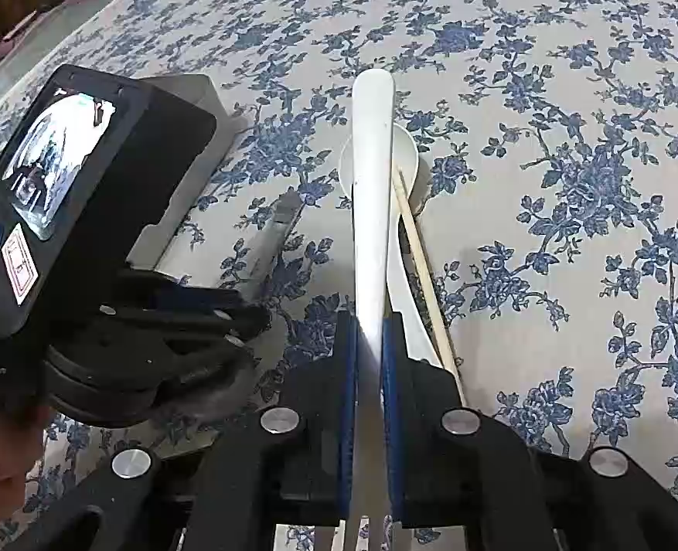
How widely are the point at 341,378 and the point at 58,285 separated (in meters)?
0.079

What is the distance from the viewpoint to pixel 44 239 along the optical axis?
11.4 centimetres

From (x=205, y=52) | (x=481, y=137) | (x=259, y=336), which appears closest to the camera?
(x=259, y=336)

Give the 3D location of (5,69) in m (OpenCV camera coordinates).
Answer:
(-0.691, -0.385, 0.728)

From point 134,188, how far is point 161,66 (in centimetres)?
45.6

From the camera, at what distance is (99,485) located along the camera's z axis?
66 mm

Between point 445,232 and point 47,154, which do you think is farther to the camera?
point 445,232

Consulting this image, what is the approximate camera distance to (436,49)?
0.381m

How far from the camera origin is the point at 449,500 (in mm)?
71

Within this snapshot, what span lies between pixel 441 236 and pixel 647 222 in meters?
0.127

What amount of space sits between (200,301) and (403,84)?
0.799 ft

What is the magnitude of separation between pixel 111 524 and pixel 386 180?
108 mm

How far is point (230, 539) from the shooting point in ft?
0.194

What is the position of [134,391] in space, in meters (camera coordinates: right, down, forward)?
(-0.063, 0.037, 0.135)

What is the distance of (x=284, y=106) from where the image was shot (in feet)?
1.248

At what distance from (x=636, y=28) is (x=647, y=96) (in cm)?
11.7

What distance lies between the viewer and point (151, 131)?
0.404 ft

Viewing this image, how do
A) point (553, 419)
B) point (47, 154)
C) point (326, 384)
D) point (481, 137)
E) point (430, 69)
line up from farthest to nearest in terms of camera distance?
point (430, 69)
point (481, 137)
point (553, 419)
point (47, 154)
point (326, 384)

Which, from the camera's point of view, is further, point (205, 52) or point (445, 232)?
point (205, 52)

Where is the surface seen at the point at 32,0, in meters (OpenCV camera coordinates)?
(-1.278, -1.049, 1.395)

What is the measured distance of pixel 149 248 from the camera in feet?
0.990

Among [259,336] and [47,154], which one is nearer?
[47,154]

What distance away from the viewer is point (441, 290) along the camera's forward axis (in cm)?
25.1
